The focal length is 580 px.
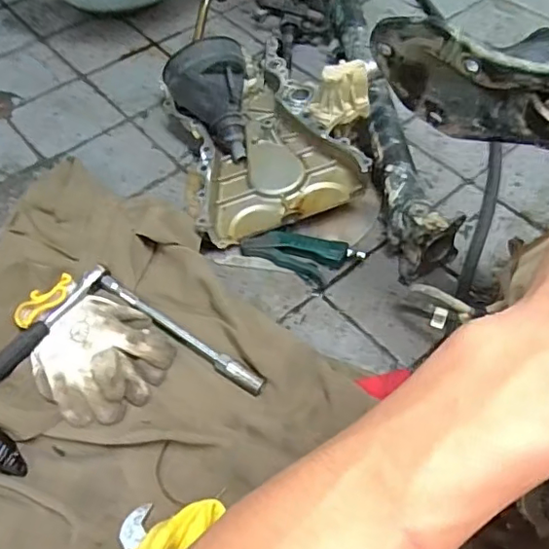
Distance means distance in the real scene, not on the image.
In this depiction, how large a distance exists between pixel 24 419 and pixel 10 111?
1.675 ft

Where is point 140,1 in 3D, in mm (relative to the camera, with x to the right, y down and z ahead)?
(-222, -452, 955)

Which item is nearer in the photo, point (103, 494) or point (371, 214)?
point (103, 494)

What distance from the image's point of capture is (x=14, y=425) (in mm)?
612

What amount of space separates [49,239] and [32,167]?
0.160m

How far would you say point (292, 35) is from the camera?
955 mm

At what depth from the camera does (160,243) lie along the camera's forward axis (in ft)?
2.338

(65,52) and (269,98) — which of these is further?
(65,52)

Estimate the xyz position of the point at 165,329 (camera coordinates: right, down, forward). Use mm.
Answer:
(-131, 66, 696)

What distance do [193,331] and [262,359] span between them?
0.307ft

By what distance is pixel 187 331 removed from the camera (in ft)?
2.264

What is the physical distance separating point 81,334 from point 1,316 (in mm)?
102

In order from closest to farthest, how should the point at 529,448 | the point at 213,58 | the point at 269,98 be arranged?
the point at 529,448, the point at 213,58, the point at 269,98

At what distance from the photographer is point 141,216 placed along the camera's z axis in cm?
73.9

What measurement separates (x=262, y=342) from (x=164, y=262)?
0.160 m

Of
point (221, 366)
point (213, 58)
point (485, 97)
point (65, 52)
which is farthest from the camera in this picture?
point (65, 52)

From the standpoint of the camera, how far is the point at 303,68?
3.118ft

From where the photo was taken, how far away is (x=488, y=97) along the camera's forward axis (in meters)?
0.503

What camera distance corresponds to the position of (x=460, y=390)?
0.684 ft

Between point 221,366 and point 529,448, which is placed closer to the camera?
point 529,448

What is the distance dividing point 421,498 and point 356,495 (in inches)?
0.87

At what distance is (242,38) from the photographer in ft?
3.262

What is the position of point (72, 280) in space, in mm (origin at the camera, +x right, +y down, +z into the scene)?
(-245, 8, 700)
